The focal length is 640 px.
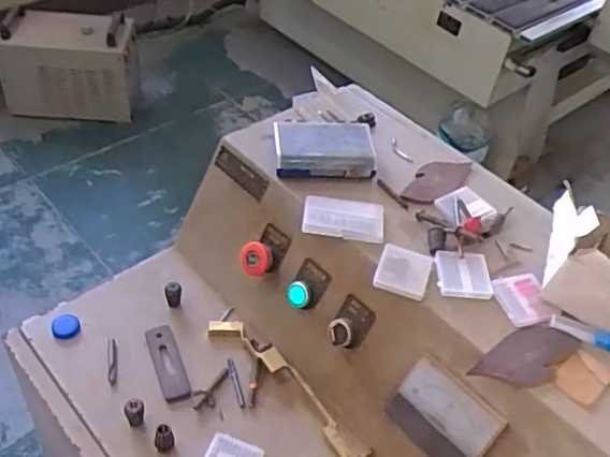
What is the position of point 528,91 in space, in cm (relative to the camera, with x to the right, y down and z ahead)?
(74.3, -45.4, 211.9)

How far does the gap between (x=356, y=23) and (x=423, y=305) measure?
1959 millimetres

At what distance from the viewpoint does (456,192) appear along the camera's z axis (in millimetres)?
744

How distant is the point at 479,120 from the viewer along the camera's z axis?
232.1 cm

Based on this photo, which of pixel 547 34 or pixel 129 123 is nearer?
pixel 547 34

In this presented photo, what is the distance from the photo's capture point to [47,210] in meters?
2.221

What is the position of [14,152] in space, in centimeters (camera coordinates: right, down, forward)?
(-108.1, -28.2, 237.7)

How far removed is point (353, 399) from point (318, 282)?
13.4 cm

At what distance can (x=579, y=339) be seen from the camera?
61.8 cm

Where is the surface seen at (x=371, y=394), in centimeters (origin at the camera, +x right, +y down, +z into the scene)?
(7.1, 17.9, 68.8)

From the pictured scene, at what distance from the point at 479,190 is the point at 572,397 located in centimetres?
28.6

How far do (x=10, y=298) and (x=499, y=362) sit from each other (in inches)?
67.99

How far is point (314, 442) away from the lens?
0.686m

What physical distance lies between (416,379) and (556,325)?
148mm

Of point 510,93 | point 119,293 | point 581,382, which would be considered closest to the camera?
point 581,382

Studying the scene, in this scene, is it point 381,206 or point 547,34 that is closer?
point 381,206

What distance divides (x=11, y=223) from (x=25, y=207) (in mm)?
74

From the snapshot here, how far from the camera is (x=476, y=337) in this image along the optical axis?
24.22 inches

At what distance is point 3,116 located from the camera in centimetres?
247.5

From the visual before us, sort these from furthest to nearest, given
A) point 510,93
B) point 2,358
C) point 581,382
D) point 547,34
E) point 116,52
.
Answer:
point 116,52, point 510,93, point 547,34, point 2,358, point 581,382

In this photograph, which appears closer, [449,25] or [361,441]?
[361,441]

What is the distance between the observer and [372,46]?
8.034 feet

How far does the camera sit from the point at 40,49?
2449 mm
